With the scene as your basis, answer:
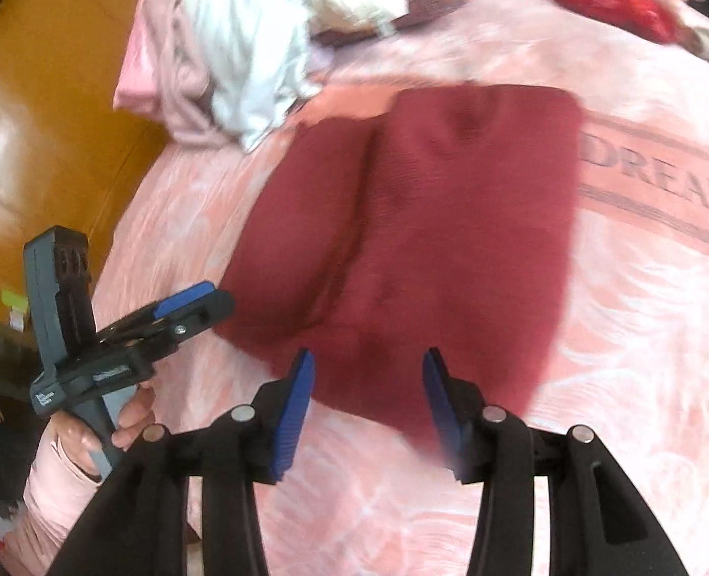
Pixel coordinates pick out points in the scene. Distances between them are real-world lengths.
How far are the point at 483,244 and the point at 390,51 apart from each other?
0.396 metres

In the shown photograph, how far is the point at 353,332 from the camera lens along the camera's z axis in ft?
0.666

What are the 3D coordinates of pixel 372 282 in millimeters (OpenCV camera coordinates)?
(12, -4, 203)

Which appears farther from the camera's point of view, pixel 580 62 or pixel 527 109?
pixel 580 62

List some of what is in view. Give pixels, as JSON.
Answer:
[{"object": "pink bed cover", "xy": [643, 353]}, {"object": "pink sleeve", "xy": [60, 494]}, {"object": "word DREAM", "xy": [670, 187]}]

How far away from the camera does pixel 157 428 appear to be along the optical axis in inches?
2.78

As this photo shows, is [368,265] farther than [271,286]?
No

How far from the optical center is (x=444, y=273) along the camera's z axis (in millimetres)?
183

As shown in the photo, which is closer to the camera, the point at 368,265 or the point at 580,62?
the point at 368,265

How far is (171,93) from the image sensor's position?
15.18 inches

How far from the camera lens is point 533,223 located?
0.548ft

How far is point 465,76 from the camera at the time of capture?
0.975ft

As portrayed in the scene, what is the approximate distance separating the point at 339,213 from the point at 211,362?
0.220 meters

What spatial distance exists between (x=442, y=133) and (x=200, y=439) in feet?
0.755

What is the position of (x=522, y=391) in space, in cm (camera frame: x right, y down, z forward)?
(9.4, 5.9, 14.9)

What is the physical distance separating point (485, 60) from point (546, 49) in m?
0.100

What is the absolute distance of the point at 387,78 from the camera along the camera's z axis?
35.1cm

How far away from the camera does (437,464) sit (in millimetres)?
194
